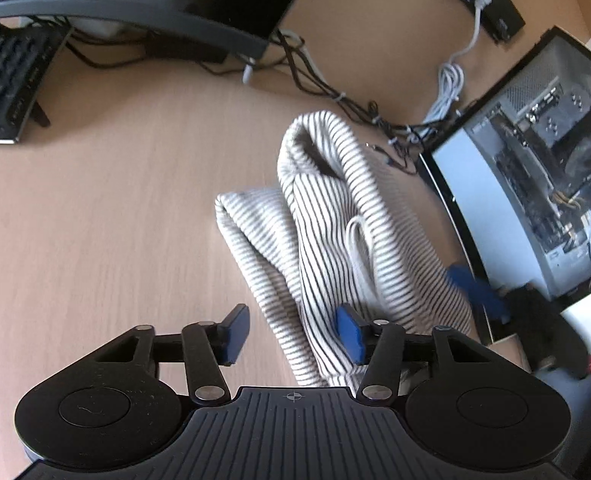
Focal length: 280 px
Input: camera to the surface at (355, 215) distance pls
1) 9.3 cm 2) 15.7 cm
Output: 2)
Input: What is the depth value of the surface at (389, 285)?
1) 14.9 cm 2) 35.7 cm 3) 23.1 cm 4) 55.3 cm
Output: 1)
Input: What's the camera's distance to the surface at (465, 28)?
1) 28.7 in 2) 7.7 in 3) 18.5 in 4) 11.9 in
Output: 4)
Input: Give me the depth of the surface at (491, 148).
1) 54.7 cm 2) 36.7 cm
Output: 2)
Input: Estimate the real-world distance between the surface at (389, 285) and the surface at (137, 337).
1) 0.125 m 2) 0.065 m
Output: 1)
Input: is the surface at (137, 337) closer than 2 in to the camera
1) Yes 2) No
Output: 2)
